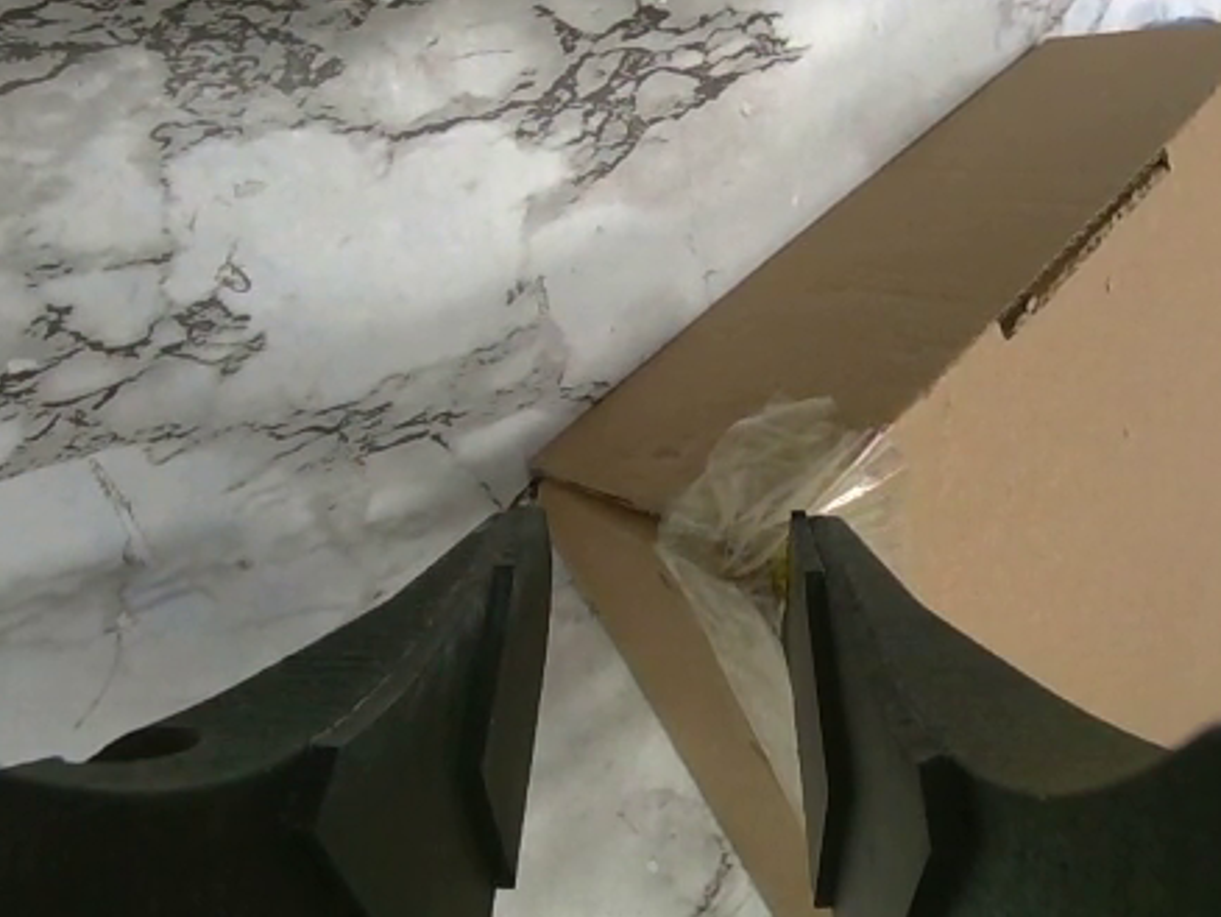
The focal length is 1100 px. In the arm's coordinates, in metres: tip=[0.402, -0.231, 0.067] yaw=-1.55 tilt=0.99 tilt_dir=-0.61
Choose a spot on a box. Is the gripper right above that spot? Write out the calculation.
Box: pixel (1060, 296)
Going straight down, the gripper lands at: (474, 480)
Offset right in the image ≈ 0.080 m
Offset up in the image ≈ 0.031 m
Image right, in the arm's axes = (cos(yaw), sin(yaw)) = (cos(-1.55), sin(-1.55)) = (0.021, -1.000)
Image up, in the arm's axes = (-sin(yaw), cos(yaw)) = (1.000, 0.021)
Move = offset right * image right + offset up * image up = 0.080 * (0.021, -1.000) + 0.031 * (1.000, 0.021) = (0.033, -0.079) m
Target = tip + move = (0.402, -0.231) + (0.033, -0.079) = (0.435, -0.310) m
Length of the move = sqrt(0.033^2 + (-0.079)^2) = 0.086 m
Lined up (within 0.02 m)? 0.086 >= 0.02, so no
